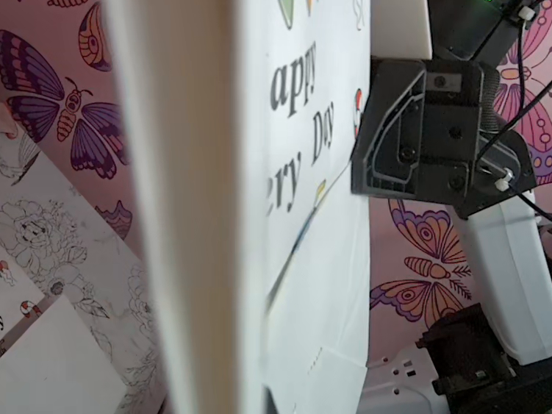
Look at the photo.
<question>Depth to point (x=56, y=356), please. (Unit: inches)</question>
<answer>Around 22.2 inches</answer>
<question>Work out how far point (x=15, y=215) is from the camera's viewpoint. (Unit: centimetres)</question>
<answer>Around 64.5 centimetres</answer>
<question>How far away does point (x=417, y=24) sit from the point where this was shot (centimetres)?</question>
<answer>Around 24.0 centimetres</answer>
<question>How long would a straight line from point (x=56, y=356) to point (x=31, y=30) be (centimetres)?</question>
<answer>Around 47.5 centimetres</answer>
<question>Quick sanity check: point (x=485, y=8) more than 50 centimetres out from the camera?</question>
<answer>Nope</answer>
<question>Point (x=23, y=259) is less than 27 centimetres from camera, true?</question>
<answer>Nope</answer>
